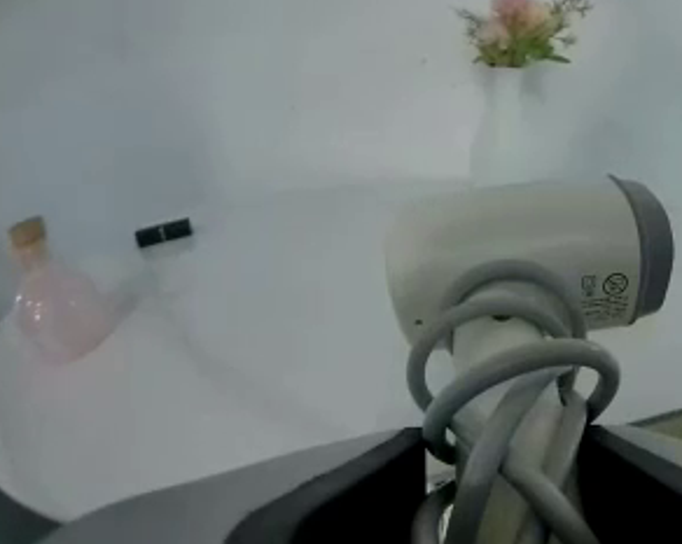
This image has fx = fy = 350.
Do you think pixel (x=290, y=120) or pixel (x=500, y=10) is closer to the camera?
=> pixel (x=500, y=10)
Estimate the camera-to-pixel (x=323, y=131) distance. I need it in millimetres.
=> 649
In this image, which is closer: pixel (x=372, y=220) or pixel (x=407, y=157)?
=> pixel (x=372, y=220)
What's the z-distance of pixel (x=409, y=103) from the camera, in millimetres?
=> 582
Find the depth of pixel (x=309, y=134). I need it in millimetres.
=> 659
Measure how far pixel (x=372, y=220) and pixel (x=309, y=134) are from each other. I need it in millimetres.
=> 286
